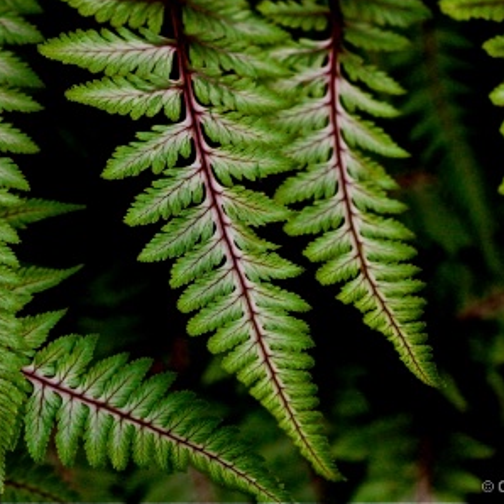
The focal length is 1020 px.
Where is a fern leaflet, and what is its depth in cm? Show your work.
Pixel: (132, 418)
Endpoints: (24, 374), (284, 496)
Apparent size = √((284 - 24)² + (496 - 374)²) = 287 px
True size ≈ 5.2 cm
Distance = focal length · true size / apparent size = 1020 · 5.2 / 287 = 18.5 cm
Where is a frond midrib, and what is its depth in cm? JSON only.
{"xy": [229, 229], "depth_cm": 18.3}
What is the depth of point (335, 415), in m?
0.25
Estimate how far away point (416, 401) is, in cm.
25.5
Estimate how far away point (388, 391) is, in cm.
25.3
